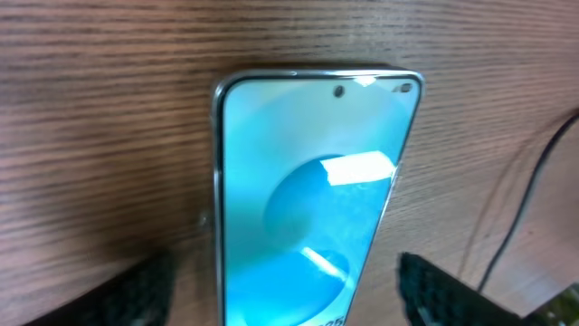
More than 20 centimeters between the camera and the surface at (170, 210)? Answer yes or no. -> no
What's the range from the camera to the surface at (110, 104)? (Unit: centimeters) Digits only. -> 6.8
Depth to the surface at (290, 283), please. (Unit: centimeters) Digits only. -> 11.9
